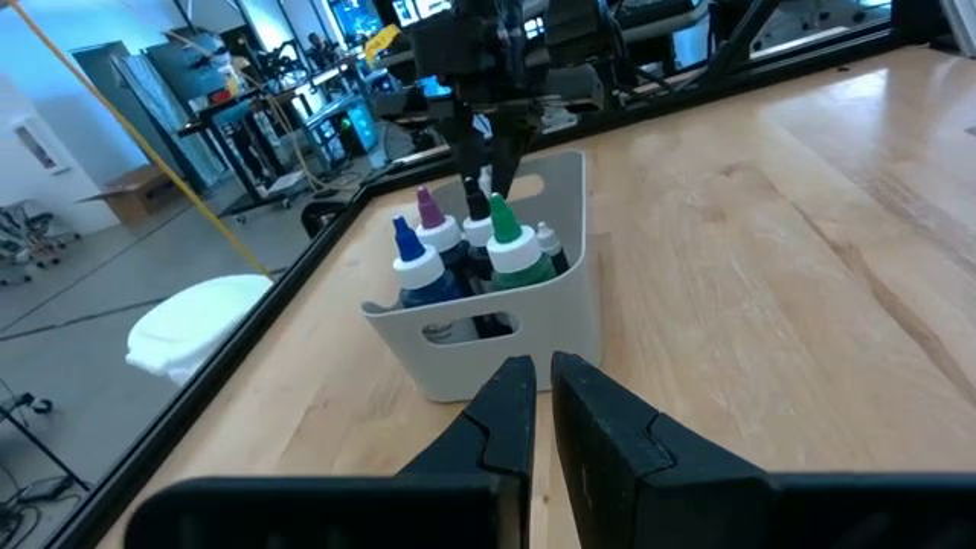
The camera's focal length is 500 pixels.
The blue-capped bottle at 429,284 lies roughly 179 millimetres from the fingertips.
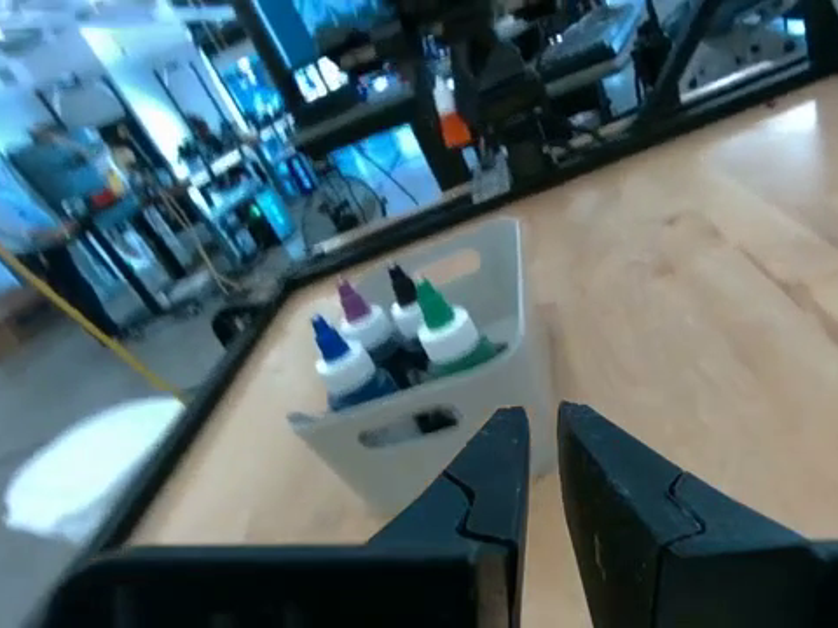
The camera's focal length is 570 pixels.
The white cap at 451,341 lies roughly 159 millimetres from the fingertips.
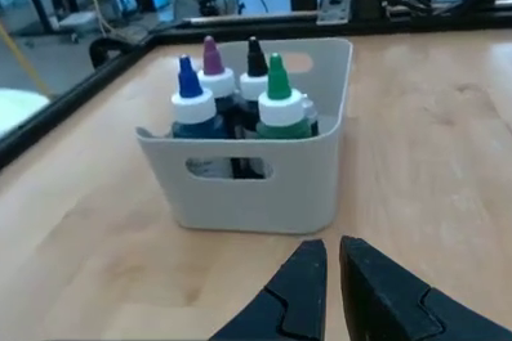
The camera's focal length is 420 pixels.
The blue-capped bottle at 199,121 lies roughly 180 millimetres from the fingertips.
